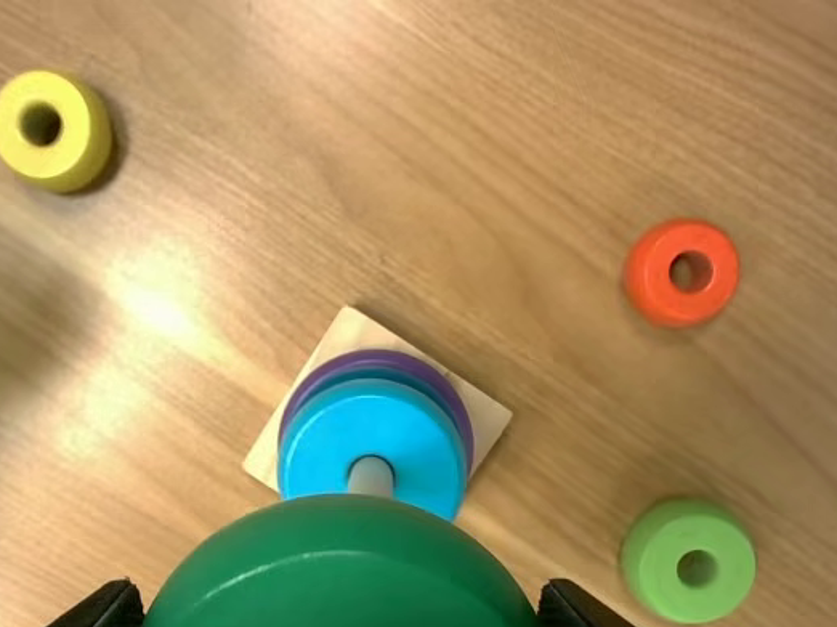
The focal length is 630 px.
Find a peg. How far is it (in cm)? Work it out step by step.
Location: (371, 475)
Edge pixels: (350, 473), (393, 478)
Apparent size = √((393 − 350)² + (478 − 473)²) = 43 px
Actual size ≈ 1.4 cm
Distance = focal length × actual size ÷ apparent size = 630 × 1.4 ÷ 43 = 20.5 cm
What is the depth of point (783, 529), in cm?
27.7
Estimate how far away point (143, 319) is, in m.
0.28
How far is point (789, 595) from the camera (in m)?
0.28
